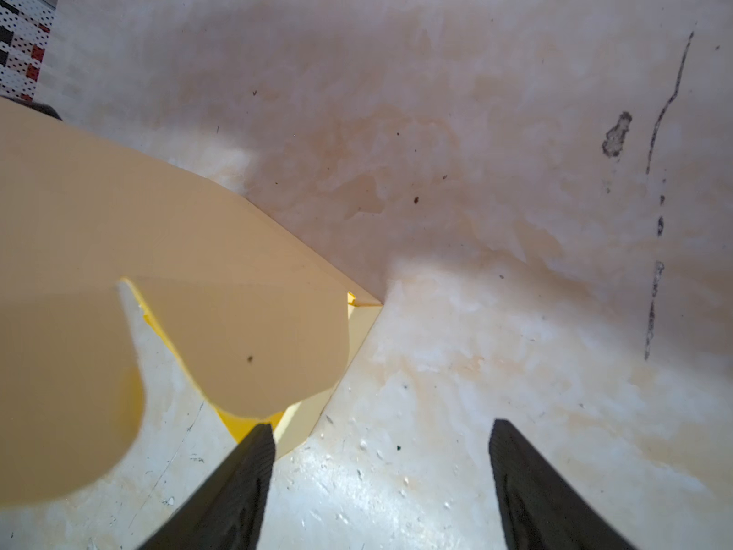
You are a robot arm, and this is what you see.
Query: what is distance of point <469, 478> to the camera
I need it in mm. Roughly is fine. Write numbers in words.
Result: One hundred sixty-four millimetres
Query: Pick the farther one: point <652, 325> or point <363, 462>.
Result: Point <363, 462>
Query: Of point <326, 71> and point <387, 353>, which is a longer way from the camera?
Result: Point <326, 71>
Query: Which of point <318, 158> or point <413, 347> is the shorter distance from the camera?
Result: Point <413, 347>
Query: how far is point <413, 347> from point <469, 478> in real life
I need it in mm. Roughly is fine. Write numbers in words.
Result: Sixty-nine millimetres
